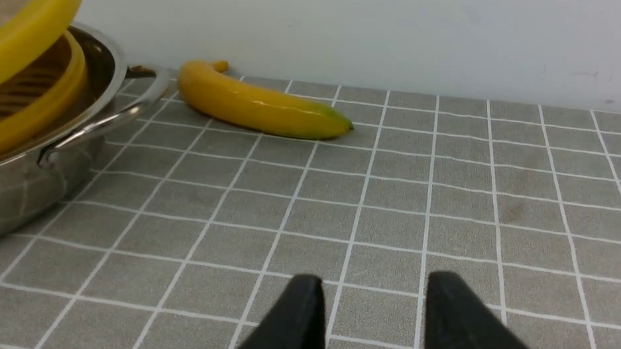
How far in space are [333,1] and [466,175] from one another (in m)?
0.201

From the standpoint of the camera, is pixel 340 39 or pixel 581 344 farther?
pixel 340 39

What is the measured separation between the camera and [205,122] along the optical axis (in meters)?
0.511

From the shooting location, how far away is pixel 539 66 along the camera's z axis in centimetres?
52.4

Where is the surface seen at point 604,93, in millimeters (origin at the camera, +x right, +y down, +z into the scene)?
(266, -73, 527)

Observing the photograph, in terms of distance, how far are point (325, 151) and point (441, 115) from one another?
11.7 cm

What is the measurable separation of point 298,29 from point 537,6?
210mm

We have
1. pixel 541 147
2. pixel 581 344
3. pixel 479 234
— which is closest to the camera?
pixel 581 344

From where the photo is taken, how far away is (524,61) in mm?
524

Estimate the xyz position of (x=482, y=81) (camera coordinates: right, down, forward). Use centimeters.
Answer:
(15.9, -8.6, 54.3)

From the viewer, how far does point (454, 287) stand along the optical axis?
0.104 meters

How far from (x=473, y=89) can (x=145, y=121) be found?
0.293m

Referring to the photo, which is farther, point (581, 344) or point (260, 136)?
point (260, 136)

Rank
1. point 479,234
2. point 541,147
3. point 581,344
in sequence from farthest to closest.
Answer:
point 541,147 > point 479,234 > point 581,344

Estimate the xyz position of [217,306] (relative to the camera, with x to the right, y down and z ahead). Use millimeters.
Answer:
(-51, 73, 337)

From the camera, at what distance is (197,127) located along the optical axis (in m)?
0.505

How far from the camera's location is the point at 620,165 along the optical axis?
0.446m

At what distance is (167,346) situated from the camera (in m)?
0.316

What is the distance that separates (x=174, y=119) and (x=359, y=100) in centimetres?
16.1

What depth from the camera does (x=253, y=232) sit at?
0.388m

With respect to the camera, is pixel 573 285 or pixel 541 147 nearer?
pixel 573 285

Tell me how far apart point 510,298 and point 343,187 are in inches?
5.65

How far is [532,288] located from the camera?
0.338 metres
